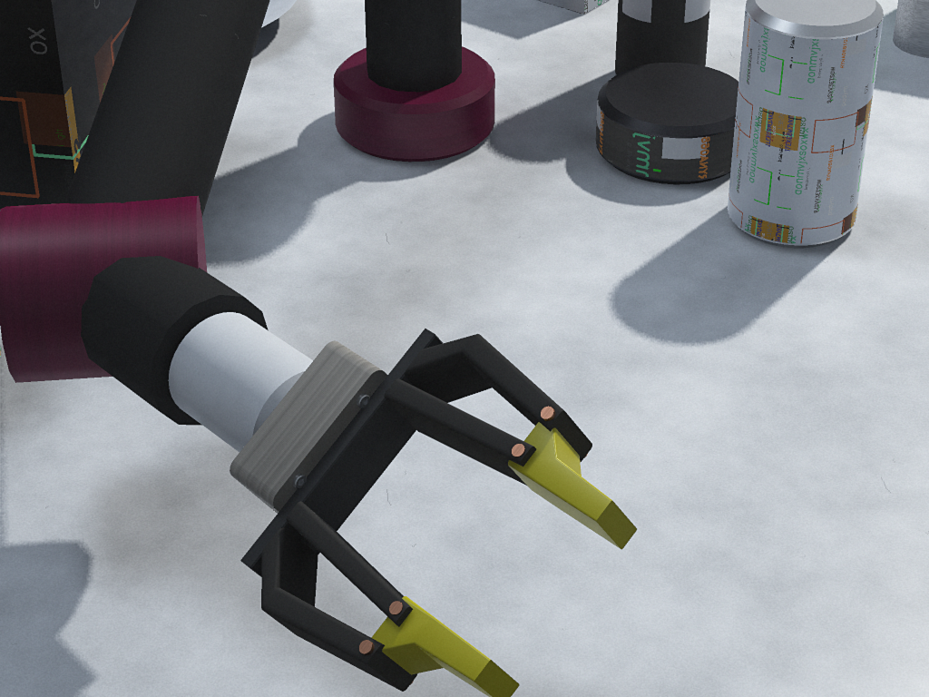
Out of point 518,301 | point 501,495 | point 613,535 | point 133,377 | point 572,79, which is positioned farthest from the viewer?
point 572,79

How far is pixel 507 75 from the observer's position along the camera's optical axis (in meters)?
1.102

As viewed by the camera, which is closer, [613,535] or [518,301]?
[613,535]

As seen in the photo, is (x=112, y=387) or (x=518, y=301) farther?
(x=518, y=301)

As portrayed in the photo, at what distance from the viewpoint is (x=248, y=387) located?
634mm

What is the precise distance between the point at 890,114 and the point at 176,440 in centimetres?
48.0

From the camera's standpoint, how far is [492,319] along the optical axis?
2.903ft

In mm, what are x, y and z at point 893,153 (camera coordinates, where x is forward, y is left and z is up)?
(1021, -237, 107)

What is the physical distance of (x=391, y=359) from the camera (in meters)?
0.858

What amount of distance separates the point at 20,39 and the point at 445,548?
1.054 feet

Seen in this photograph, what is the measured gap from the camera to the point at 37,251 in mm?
689

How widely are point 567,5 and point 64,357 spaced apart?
22.47 inches

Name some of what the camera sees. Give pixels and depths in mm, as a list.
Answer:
- can [668,122]: 976 mm

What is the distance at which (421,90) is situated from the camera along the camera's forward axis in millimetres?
1007

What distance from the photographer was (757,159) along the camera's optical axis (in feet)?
3.010

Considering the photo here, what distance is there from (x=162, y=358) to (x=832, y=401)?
1.054 ft

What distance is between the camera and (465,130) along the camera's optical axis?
1.011 m

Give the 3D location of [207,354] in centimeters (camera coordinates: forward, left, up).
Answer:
(65.1, 9.0, -0.2)
